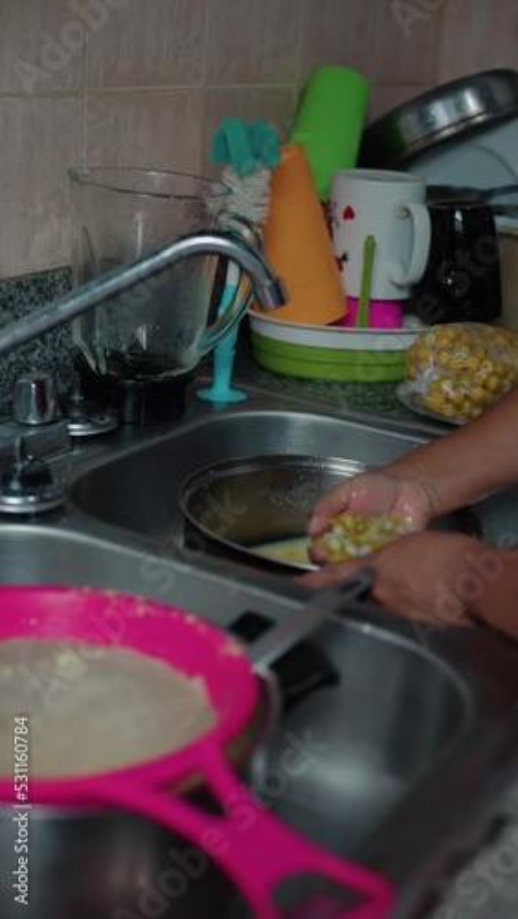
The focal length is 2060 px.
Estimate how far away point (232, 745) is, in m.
1.096
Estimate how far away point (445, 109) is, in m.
1.780
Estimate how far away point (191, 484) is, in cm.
153.2
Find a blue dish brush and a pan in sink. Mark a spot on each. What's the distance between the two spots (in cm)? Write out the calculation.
Blue dish brush: pixel (252, 206), depth ≈ 162.5 cm
Pan in sink: pixel (270, 506), depth ≈ 157.9 cm
Offset in the image plane ≈ 23.6 cm
Depth offset = 162.5 - 157.9 = 4.6 cm
Total distance = √(offset in the image plane² + depth offset²) = √(23.6² + 4.6²) = 24.0 cm
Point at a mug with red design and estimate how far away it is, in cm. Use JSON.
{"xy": [384, 223], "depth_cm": 169.8}
